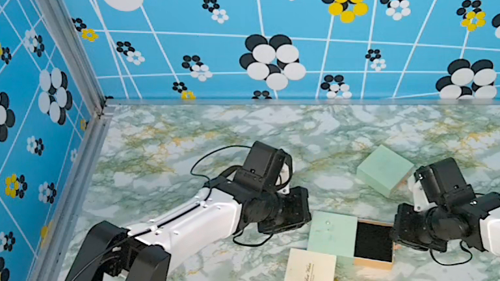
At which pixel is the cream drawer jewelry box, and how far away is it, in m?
(308, 276), 0.894 m
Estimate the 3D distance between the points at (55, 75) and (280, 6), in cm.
53.0
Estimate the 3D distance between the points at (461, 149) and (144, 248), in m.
0.84
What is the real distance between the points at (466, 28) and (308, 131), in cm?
43.9
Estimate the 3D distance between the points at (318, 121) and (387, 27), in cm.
27.7
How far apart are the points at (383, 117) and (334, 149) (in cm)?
16.0
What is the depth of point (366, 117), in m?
1.20
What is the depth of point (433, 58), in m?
1.18
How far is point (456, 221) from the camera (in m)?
0.68
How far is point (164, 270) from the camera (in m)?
0.49
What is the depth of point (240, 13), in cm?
107.7
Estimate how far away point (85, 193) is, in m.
1.07
